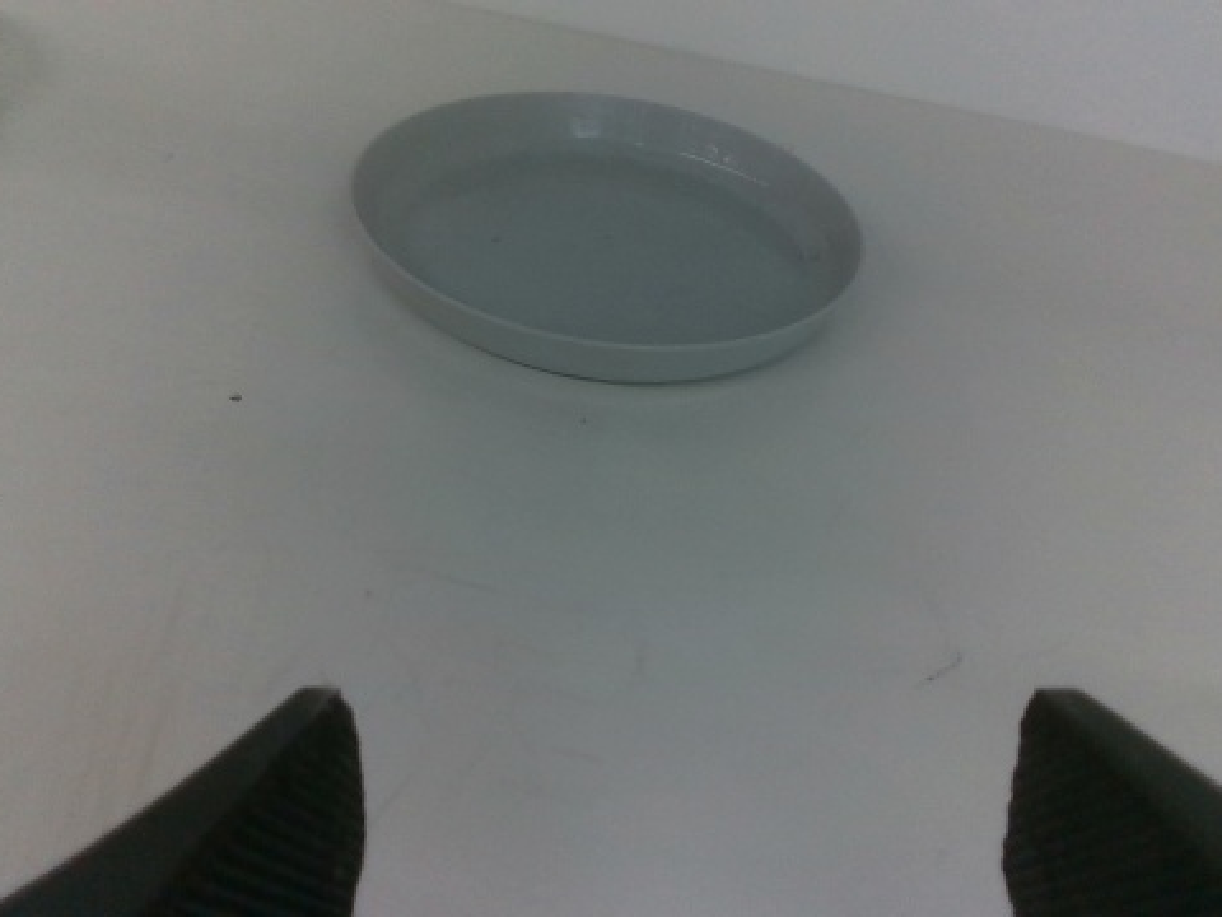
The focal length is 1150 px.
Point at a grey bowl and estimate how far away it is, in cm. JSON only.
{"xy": [614, 240], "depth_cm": 43.4}
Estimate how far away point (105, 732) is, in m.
0.24
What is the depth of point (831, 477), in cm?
34.3
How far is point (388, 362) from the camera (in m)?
0.36
